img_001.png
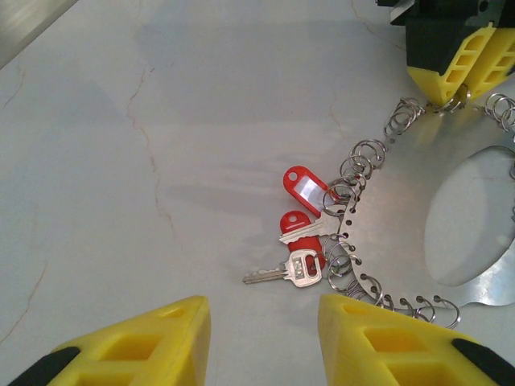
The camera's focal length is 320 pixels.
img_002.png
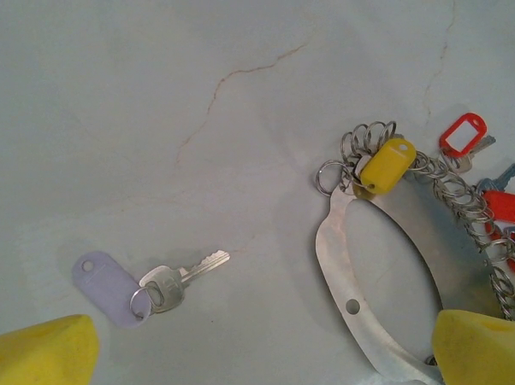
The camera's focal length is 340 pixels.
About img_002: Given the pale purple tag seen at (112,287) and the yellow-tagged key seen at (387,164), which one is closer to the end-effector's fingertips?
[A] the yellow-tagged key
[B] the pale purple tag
B
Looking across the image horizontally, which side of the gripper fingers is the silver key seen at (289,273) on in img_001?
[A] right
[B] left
A
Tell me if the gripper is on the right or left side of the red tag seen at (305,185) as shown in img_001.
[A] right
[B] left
B
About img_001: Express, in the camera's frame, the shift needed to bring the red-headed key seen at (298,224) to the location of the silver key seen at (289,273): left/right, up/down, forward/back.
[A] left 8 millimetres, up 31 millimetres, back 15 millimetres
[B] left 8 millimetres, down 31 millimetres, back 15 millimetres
B
